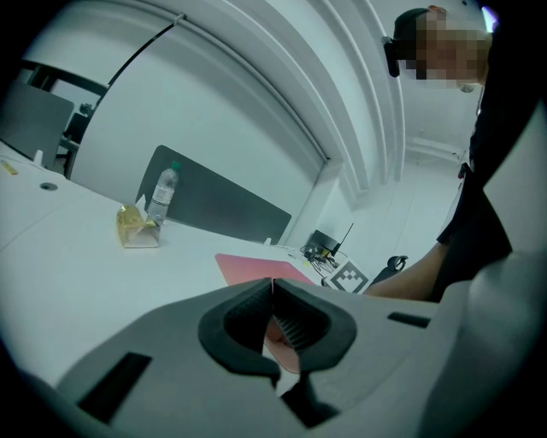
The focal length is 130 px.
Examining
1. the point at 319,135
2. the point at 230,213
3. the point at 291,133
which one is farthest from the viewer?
the point at 319,135

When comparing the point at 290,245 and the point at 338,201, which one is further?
the point at 338,201

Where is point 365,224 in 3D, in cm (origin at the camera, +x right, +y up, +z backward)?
(146.8, -11.1, -180.9)

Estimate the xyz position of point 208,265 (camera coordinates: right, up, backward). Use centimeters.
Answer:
(-18.7, -13.9, -33.8)

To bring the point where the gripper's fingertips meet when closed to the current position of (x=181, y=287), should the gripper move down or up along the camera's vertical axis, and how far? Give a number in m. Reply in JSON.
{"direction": "down", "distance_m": 0.092}

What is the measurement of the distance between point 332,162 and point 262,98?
38.65 inches

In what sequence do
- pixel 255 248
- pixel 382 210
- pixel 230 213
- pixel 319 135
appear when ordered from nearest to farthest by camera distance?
1. pixel 230 213
2. pixel 255 248
3. pixel 319 135
4. pixel 382 210

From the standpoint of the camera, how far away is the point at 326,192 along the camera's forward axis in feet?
4.164

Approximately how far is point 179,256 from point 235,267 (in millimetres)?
176

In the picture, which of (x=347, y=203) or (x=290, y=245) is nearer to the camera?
(x=290, y=245)

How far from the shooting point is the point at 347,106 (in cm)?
82.4

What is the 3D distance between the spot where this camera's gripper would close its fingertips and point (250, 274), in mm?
340

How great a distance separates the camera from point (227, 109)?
24.34 inches

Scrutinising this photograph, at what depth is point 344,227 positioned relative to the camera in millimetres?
1937

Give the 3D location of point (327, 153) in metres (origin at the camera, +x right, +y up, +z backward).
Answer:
(0.597, 0.707, -1.275)

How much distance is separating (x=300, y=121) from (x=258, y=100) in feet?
1.356

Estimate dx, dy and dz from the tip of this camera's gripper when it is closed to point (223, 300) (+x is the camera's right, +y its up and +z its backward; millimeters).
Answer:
(-38, 4, 43)

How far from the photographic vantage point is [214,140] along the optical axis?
647 millimetres

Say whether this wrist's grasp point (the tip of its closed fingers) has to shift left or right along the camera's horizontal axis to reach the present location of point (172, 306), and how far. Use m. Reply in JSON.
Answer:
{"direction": "left", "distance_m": 0.064}

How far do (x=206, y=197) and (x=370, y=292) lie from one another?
59.2 centimetres

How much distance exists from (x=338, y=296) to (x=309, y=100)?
1.151m

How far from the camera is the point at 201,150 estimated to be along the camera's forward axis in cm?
62.4

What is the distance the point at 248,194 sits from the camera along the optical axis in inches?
24.08

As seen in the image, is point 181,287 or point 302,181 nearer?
point 181,287

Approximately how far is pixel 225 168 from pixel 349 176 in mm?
1511

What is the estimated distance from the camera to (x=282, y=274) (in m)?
0.531

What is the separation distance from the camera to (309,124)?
3.217ft
